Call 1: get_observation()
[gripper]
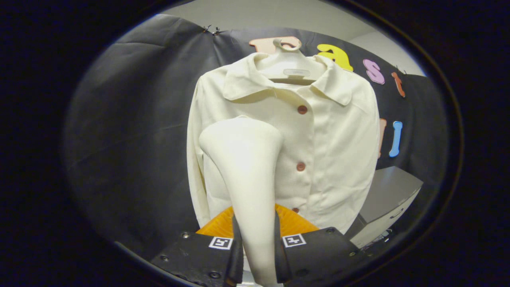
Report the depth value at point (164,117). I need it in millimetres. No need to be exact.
339 millimeters
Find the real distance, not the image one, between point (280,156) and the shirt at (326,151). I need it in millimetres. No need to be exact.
80 millimeters
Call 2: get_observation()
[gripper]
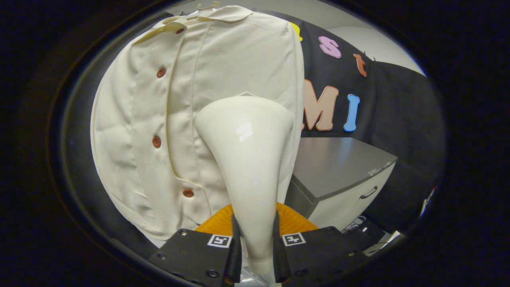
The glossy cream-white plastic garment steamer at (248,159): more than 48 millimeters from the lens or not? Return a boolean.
true
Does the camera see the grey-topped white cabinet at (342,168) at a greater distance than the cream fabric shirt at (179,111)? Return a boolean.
true
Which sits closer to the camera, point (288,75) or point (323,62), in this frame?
point (288,75)
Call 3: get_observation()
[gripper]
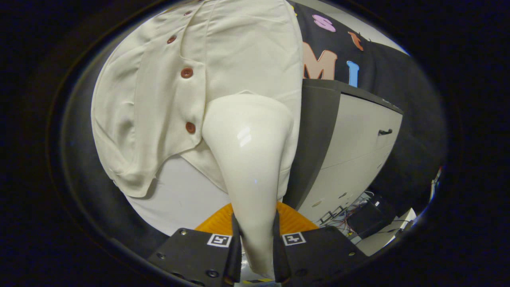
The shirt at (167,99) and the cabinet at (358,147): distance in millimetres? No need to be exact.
306 millimeters
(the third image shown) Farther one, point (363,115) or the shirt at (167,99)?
point (363,115)
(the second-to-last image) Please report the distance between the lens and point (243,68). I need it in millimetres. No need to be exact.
123 millimeters
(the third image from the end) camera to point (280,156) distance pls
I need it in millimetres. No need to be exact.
202 millimeters
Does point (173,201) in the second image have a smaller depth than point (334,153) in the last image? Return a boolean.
true
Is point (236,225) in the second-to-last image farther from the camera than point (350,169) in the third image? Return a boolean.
false
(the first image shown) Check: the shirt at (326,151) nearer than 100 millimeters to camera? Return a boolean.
false
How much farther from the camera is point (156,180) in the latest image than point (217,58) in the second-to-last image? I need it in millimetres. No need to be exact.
26 millimeters
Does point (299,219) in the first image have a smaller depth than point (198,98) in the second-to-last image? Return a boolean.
true
